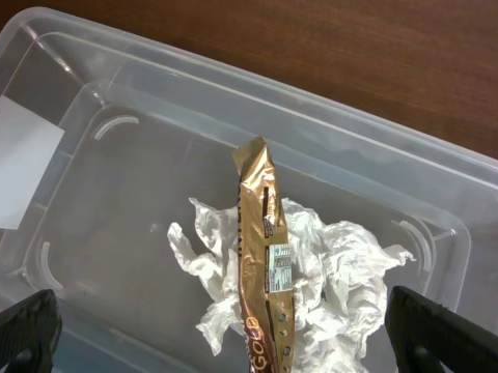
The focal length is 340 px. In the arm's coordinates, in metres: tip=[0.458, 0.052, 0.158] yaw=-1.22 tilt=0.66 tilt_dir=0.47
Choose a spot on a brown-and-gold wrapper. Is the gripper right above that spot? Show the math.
Brown-and-gold wrapper: pixel (265, 265)
Where the gripper would land: (240, 279)
Error right in the image ≈ 0.015 m
Error up in the image ≈ 0.008 m
Image right, in the arm's axes = (cos(yaw), sin(yaw)) = (cos(-1.22), sin(-1.22)) = (0.344, -0.939)
Image up, in the arm's axes = (-sin(yaw), cos(yaw)) = (0.939, 0.344)
Move = error right · image right + error up · image up = 0.015 · (0.344, -0.939) + 0.008 · (0.939, 0.344) = (0.013, -0.011) m
New position = tip + move = (0.458, 0.052) + (0.013, -0.011) = (0.471, 0.041) m
Distance to move = √(0.013² + (-0.011)²) = 0.017 m
Lined up (within 0.02 m)? 0.017 < 0.02, so yes
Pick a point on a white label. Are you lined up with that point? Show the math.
White label: pixel (279, 250)
Where the gripper would land: (240, 279)
Error right in the image ≈ 0.025 m
Error up in the image ≈ 0.019 m
Image right, in the arm's axes = (cos(yaw), sin(yaw)) = (cos(-1.22), sin(-1.22)) = (0.344, -0.939)
Image up, in the arm's axes = (-sin(yaw), cos(yaw)) = (0.939, 0.344)
Move = error right · image right + error up · image up = 0.025 · (0.344, -0.939) + 0.019 · (0.939, 0.344) = (0.026, -0.017) m
New position = tip + move = (0.458, 0.052) + (0.026, -0.017) = (0.484, 0.035) m
Distance to move = √(0.026² + (-0.017)²) = 0.031 m
Lined up (within 0.02 m)? 0.031 ≥ 0.02, so no
